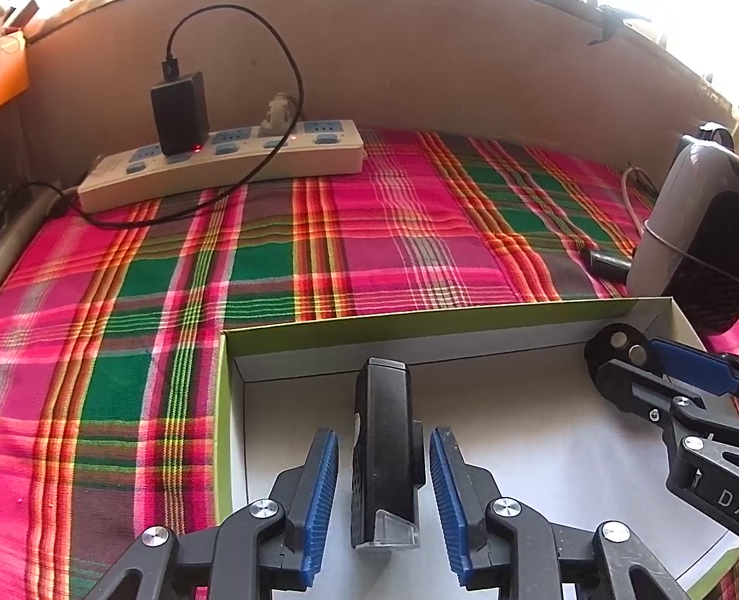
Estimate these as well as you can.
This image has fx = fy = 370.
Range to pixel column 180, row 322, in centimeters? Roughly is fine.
17cm
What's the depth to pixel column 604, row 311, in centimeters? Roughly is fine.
16cm
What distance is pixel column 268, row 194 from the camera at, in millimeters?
260mm
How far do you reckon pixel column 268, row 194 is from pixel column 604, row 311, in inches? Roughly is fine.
9in
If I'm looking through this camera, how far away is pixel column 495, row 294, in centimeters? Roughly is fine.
20cm
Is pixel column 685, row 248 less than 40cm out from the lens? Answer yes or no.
yes
